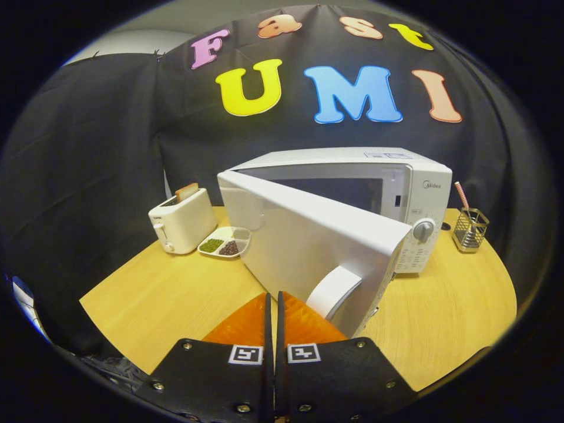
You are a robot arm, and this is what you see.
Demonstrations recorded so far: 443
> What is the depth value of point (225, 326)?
About 8.6 centimetres
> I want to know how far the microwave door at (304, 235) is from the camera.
About 15.9 centimetres
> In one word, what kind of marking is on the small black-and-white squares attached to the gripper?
Fiducial
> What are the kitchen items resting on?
They are resting on a light wooden table.
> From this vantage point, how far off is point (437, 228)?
About 24.0 centimetres
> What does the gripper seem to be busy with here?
It seems to be opening or closing the door of a microwave.
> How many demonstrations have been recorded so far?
So far, 443 demonstrations have been recorded.
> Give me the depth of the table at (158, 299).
About 32.8 centimetres
